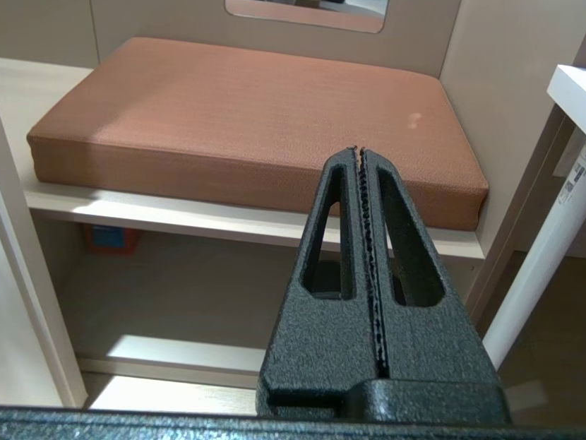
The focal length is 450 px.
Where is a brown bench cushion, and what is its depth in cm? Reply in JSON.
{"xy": [196, 121], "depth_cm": 68.6}
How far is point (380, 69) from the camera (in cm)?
95.2
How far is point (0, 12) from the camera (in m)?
0.941
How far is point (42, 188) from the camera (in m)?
0.652
